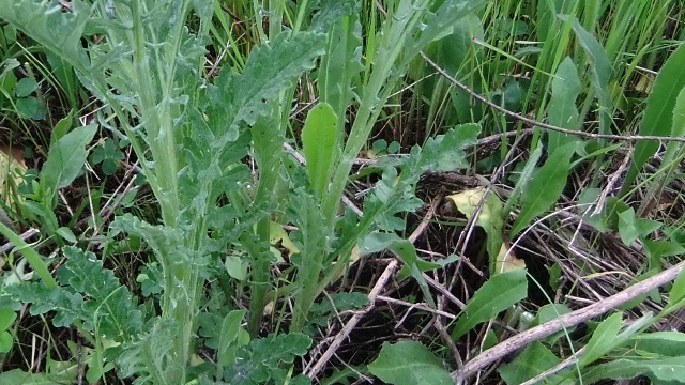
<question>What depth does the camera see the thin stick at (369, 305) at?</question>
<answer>Roughly 26.6 in.</answer>
